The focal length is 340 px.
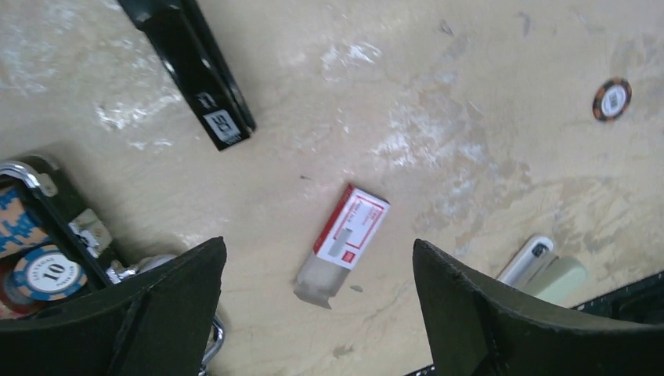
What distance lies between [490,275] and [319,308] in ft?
0.608

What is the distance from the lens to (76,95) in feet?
0.721

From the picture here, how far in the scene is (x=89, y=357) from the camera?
2.53 inches

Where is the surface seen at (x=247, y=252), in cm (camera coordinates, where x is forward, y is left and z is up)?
(28.6, 7.6, -5.2)

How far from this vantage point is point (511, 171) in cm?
31.7

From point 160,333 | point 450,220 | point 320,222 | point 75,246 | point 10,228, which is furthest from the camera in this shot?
point 450,220

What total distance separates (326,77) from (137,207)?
0.173m

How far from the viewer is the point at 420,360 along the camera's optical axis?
14.98 inches

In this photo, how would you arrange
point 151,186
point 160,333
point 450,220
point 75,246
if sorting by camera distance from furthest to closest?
point 450,220 → point 151,186 → point 75,246 → point 160,333

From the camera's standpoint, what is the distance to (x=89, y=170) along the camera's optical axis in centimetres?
23.7

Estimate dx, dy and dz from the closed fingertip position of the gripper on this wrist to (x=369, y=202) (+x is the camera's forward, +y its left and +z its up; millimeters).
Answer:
(130, -34, 15)

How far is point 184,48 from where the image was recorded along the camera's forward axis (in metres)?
0.180

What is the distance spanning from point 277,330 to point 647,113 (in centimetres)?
42.0

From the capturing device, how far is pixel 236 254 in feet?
0.933

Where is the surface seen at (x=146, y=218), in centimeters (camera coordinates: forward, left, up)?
(25.7, 14.7, -2.1)

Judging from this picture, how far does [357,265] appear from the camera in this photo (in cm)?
31.6

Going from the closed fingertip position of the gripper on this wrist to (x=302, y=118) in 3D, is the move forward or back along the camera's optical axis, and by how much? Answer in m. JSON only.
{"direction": "forward", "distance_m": 0.109}

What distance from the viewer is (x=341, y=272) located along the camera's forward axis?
0.315 meters

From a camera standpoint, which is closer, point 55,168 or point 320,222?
point 55,168

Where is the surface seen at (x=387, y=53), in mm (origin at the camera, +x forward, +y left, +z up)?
(255, -38, 104)

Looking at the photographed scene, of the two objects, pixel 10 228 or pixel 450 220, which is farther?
pixel 450 220

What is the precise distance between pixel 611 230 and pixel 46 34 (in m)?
0.538

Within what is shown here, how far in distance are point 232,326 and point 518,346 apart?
0.960ft

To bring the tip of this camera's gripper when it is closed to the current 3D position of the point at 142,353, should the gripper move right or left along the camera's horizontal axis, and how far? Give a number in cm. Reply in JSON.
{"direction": "left", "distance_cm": 4.0}

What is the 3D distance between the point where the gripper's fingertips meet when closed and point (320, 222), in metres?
0.143

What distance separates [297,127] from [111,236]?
166mm
